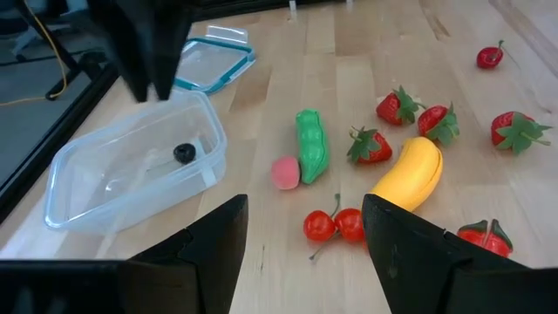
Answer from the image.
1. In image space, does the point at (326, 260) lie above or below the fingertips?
below
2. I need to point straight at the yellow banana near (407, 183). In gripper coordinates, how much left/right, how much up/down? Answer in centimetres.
8.9 centimetres to the right; 3.8 centimetres down
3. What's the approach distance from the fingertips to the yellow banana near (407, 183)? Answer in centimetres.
10.6 centimetres
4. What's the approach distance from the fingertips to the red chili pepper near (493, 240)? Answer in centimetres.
5.5 centimetres
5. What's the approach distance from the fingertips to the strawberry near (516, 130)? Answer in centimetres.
13.8 centimetres
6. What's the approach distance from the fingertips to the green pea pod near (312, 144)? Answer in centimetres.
16.5 centimetres
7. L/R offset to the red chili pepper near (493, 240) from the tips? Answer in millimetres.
126 millimetres to the right
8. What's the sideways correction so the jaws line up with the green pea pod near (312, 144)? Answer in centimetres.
1.9 centimetres to the right
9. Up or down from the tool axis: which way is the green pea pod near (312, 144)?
down
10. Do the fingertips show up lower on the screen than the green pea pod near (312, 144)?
yes
